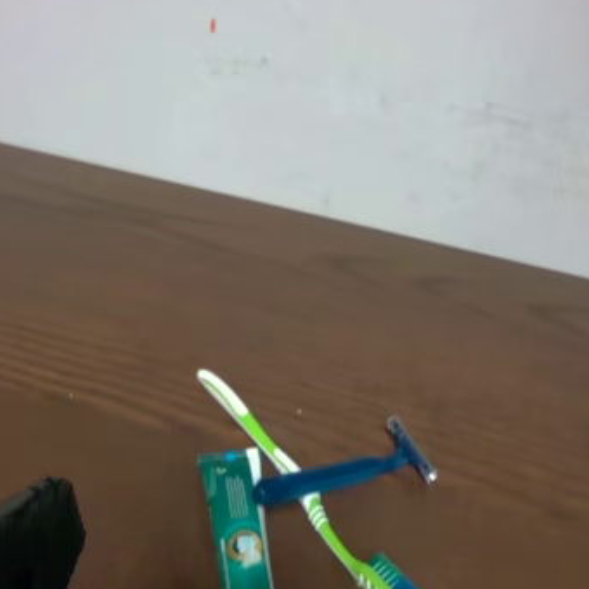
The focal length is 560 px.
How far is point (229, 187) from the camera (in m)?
0.621
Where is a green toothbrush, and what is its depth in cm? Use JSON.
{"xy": [373, 582], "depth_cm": 25.5}
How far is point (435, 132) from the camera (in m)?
0.559
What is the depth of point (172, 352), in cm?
38.2
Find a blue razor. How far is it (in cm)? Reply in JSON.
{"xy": [284, 487], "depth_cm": 28.5}
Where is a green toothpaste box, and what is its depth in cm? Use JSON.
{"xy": [231, 468], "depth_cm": 29.3}
